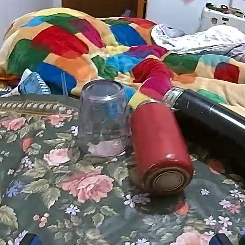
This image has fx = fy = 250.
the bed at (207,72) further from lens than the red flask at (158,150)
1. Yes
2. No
1.

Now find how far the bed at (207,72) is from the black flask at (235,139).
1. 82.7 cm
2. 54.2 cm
2.

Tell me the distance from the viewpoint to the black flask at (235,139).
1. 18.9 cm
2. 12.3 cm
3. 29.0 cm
3.

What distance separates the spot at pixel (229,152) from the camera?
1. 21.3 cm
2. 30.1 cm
2.

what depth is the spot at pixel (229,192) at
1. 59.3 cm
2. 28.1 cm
2.

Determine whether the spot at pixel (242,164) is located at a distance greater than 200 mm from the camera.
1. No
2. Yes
2.

